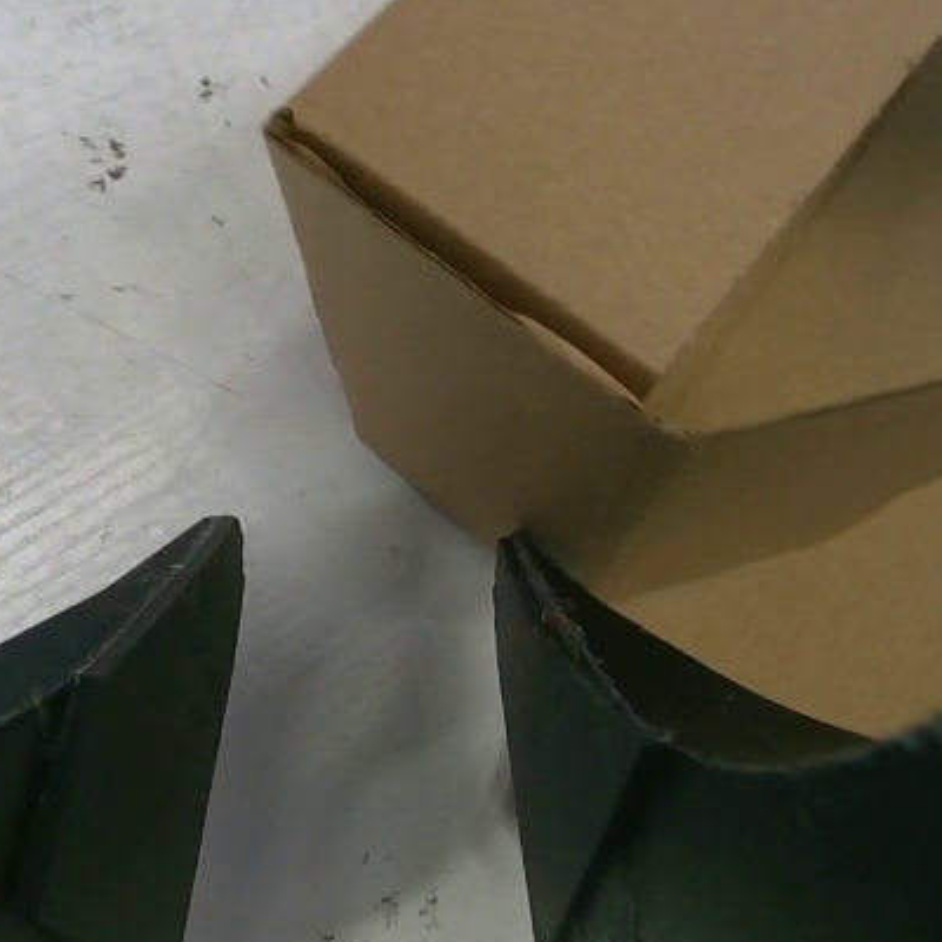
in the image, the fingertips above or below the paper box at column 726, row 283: Below.
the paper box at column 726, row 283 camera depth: 3in.
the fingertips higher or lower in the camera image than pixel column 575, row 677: Higher.
